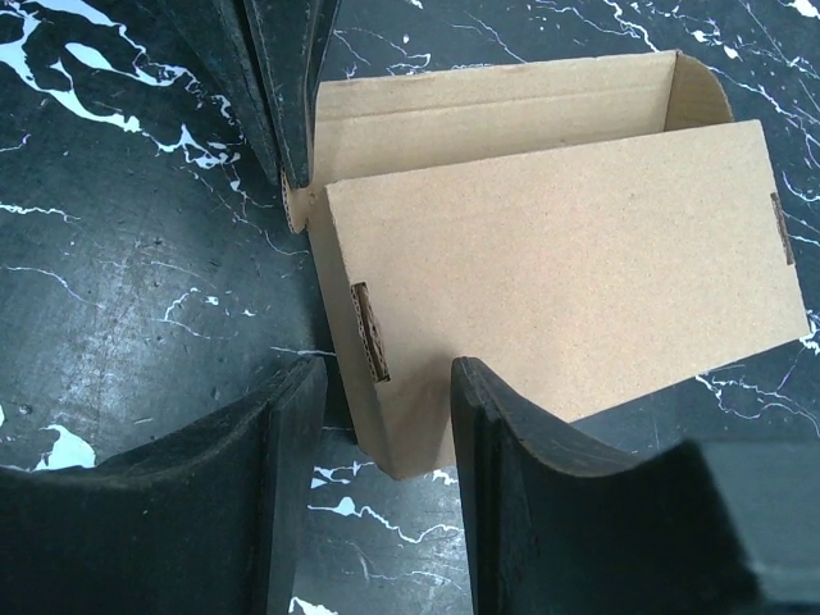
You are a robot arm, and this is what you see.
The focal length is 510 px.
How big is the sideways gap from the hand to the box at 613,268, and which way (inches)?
Around 3.1 inches to the right.
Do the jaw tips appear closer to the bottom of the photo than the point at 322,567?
No.
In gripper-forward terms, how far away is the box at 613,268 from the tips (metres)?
Estimated 0.039 metres.
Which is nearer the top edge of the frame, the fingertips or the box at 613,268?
The box at 613,268 is nearer the top of the frame than the fingertips.
